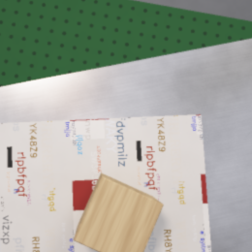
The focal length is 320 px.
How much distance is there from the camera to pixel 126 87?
0.962ft

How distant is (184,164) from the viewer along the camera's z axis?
0.279 m

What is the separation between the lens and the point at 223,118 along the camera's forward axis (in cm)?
29.9

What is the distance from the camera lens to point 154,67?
297mm

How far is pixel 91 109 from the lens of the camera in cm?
28.8

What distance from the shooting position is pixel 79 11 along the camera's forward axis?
0.296 m
